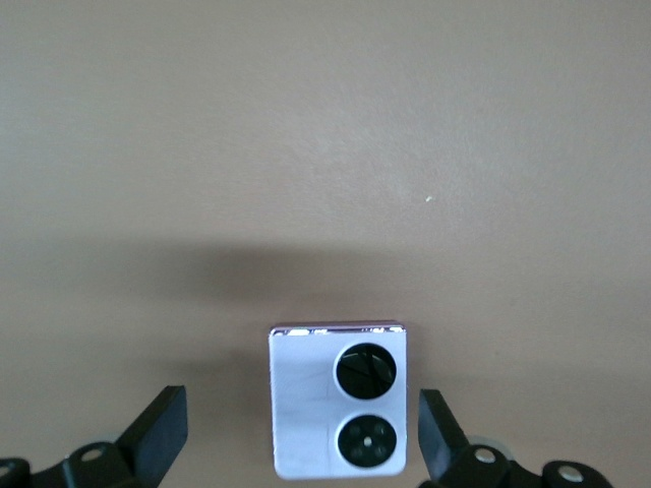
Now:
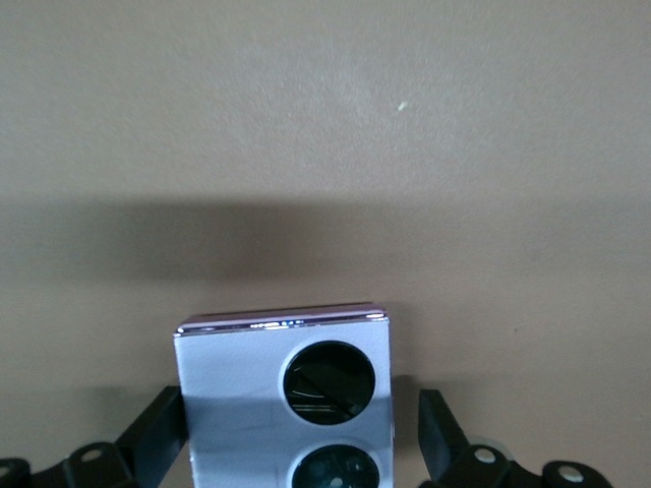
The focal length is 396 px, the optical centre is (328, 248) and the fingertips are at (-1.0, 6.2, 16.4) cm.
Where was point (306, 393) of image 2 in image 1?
[350, 377]
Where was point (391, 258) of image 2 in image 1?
[412, 295]
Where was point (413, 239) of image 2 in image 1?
[428, 283]
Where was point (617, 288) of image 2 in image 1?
[572, 331]
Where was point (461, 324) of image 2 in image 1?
[457, 343]
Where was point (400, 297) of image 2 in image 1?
[416, 320]
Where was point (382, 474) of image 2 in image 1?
[398, 438]
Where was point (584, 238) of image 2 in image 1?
[548, 294]
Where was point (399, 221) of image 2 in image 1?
[420, 271]
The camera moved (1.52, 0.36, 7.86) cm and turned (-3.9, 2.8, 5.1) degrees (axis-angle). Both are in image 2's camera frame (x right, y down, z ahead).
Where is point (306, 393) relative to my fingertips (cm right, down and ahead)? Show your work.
Same point in image 1: (350, 377)
Lens distortion: small
Without the rotation = (350, 377) rotated by (3.9, -2.8, -5.1) degrees = (340, 346)
Disparity in y = 346 − 393 = -47 px
Pixels from centre = 346 − 248 = 98 px
Depth = (focal length × move down − pixels from centre × move ahead) / disparity = (396 × 0.36 − 98 × 7.86) / (-47) = (142.56 − 770.28) / (-47) = -627.72 / (-47) = 13.4 cm
Right of the camera = (x − centre x) × depth / focal length = (306 − 328) × 13.4 / 396 = -0.7 cm
Down from the camera = (y − centre y) × depth / focal length = (393 − 248) × 13.4 / 396 = 4.9 cm
Offset = (right, down, depth) − fingertips = (-0.7, 4.9, 13.4) − (-1.0, 6.2, 16.4) = (0.3, -1.3, -3.0) cm
Would closing now pinch that exact spot? maybe
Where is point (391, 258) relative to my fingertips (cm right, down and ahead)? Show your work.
Same point in image 1: (412, 295)
Lens distortion: small
Without the rotation = (412, 295) rotated by (3.9, -2.8, -5.1) degrees = (394, 261)
Disparity in x = 394 − 391 = 3 px, too small to triangulate
Depth by eye ≈ 14.8 cm
Right of the camera = (x − centre x) × depth / focal length = (391 − 328) × 14.8 / 396 = 2.4 cm
Down from the camera = (y − centre y) × depth / focal length = (258 − 248) × 14.8 / 396 = 0.4 cm
Offset = (right, down, depth) − fingertips = (2.4, 0.4, 14.8) − (-1.0, 6.2, 16.4) = (3.4, -5.8, -1.6) cm
Would closing now pinch that exact spot? no
